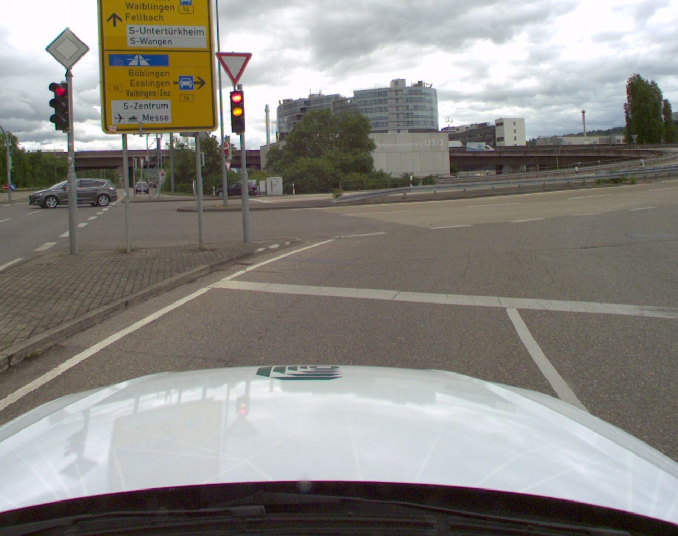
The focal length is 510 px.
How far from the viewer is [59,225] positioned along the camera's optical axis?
55.3ft

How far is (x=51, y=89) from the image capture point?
8.57 metres

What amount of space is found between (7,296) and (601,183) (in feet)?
115

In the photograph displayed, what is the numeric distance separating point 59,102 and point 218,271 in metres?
4.59

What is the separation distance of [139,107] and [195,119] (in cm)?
112

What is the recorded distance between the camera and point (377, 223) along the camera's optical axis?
1598 centimetres

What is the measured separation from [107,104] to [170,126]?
1281mm

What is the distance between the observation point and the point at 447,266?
27.8ft

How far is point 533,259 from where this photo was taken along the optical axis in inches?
355

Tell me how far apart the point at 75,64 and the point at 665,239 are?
12572 mm

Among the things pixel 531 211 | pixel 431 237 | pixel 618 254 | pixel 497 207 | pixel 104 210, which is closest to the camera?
pixel 618 254

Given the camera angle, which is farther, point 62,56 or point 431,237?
point 431,237

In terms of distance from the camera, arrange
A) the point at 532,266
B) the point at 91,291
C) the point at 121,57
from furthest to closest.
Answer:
the point at 121,57 > the point at 532,266 > the point at 91,291

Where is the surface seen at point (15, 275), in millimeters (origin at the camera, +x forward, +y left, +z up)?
(7006, 4675, -124)

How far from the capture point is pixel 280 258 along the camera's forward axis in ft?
30.6

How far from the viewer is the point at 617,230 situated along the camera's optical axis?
13.1m

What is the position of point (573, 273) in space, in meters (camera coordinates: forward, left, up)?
(7.87, -3.35, -0.03)

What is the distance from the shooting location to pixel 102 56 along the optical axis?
8.96 m

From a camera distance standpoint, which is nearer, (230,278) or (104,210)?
(230,278)

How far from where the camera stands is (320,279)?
7.45 metres

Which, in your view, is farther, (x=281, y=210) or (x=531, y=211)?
(x=281, y=210)

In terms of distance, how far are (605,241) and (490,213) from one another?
734 centimetres

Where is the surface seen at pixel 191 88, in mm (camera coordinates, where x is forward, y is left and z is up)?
(9605, 3034, 3566)
